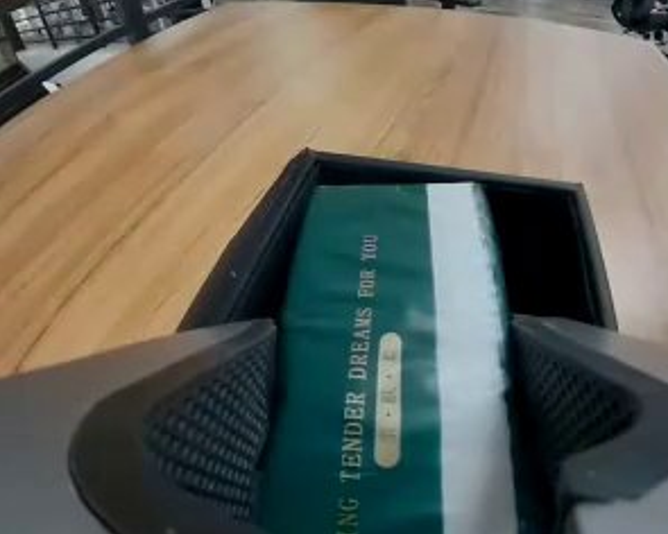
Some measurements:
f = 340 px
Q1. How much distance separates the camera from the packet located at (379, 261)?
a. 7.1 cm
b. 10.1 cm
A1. b.

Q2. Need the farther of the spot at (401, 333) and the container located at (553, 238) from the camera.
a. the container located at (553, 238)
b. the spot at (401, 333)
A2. a.

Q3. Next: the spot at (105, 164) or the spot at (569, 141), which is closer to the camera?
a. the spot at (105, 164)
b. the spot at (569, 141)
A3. b.

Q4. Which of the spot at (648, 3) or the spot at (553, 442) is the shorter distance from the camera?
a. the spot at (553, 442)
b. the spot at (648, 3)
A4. a.

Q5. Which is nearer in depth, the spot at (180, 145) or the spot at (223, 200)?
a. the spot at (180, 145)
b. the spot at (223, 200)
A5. b.

